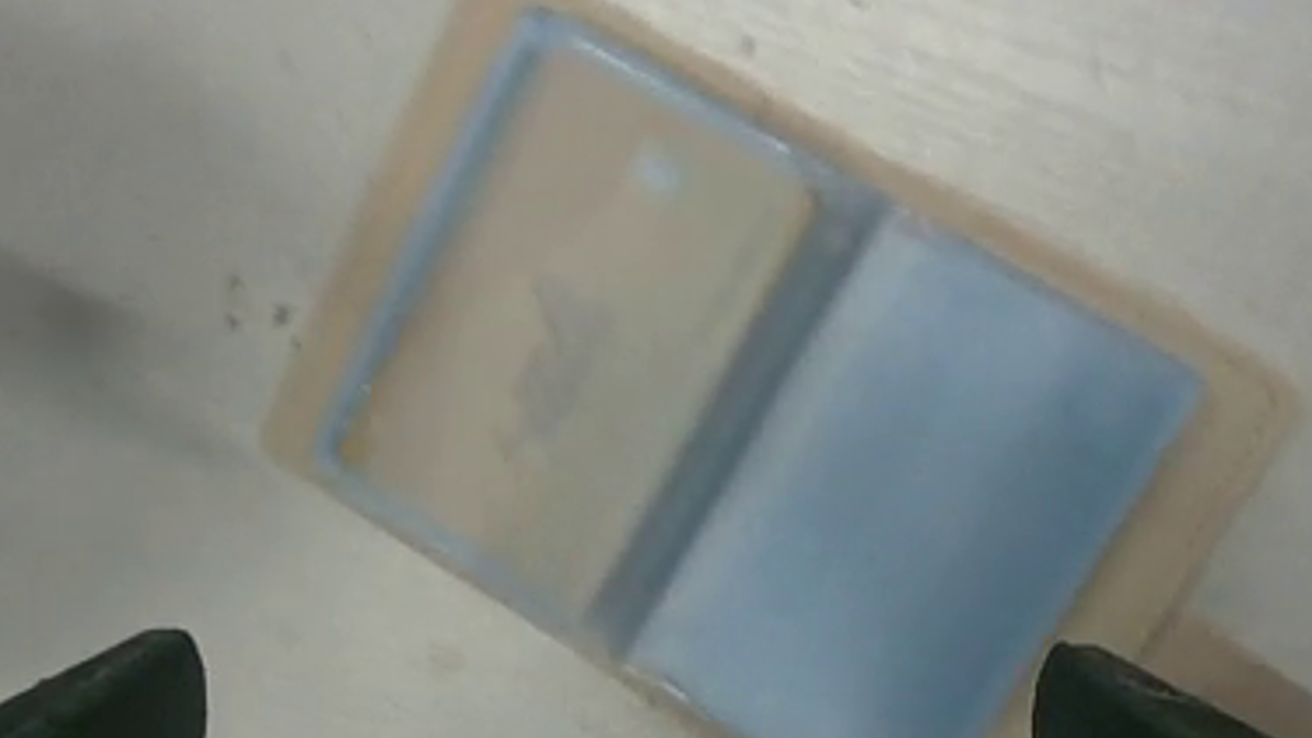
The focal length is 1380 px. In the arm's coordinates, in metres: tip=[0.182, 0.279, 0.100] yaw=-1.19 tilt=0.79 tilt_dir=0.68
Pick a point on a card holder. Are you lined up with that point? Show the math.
Card holder: pixel (774, 480)
Where the gripper would land, going straight down: (785, 537)
Gap right in the picture ≈ -0.001 m
Gap up in the picture ≈ 0.010 m
Picture right, in the arm's axes = (cos(yaw), sin(yaw)) = (cos(-1.19), sin(-1.19)) = (0.372, -0.928)
Picture up, in the arm's axes = (-sin(yaw), cos(yaw)) = (0.928, 0.372)
Move = gap right × picture right + gap up × picture up = -0.001 × (0.372, -0.928) + 0.010 × (0.928, 0.372) = (0.009, 0.005) m
Goal = tip + move = (0.182, 0.279) + (0.009, 0.005) = (0.191, 0.284) m
Length of the move = √(0.009² + 0.005²) = 0.010 m
Lined up (within 0.02 m)? 0.010 < 0.02, so yes
